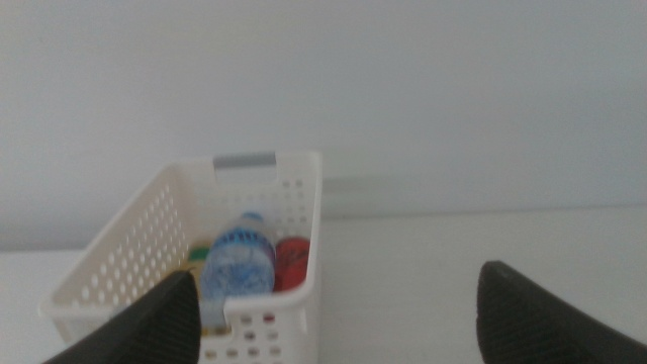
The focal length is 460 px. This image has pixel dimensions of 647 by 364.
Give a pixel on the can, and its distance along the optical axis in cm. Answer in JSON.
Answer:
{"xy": [291, 265], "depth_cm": 47.0}

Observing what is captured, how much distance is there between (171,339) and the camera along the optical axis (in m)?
0.097

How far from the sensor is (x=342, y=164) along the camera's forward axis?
2.046 ft

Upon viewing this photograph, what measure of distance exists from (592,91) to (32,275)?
745mm

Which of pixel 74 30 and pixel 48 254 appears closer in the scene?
pixel 74 30

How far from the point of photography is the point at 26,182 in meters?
0.660

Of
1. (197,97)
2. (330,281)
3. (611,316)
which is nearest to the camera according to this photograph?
(611,316)

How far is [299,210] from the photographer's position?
0.544 meters

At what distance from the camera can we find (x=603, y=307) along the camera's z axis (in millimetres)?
457

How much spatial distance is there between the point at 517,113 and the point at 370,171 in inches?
7.86

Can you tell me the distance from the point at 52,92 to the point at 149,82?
131 millimetres

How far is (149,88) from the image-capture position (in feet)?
1.923

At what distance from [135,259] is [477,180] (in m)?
0.436

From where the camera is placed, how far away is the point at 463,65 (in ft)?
1.827

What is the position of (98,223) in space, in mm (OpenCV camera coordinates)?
(-343, 59, 686)

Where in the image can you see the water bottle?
(235,268)

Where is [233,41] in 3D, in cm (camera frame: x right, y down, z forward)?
(-11.5, -17.2, 55.5)

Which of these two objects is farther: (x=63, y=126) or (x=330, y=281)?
(x=63, y=126)

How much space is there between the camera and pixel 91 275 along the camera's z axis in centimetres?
35.9
